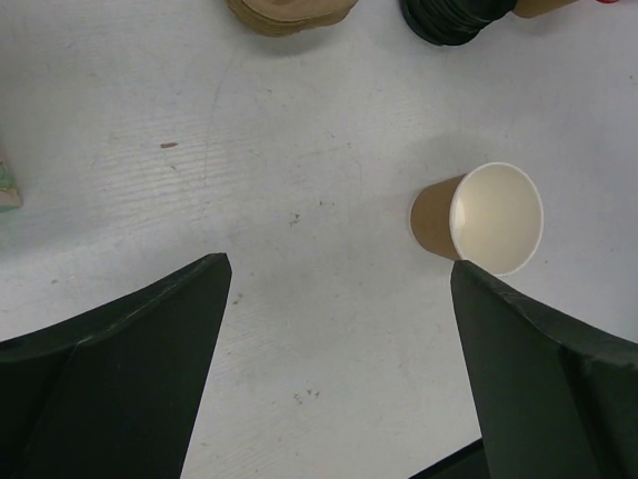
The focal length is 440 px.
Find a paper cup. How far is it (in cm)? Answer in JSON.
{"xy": [480, 217], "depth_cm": 42.2}
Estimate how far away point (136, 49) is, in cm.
32.0
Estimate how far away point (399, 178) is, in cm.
40.3
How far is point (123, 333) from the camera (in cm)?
8.3
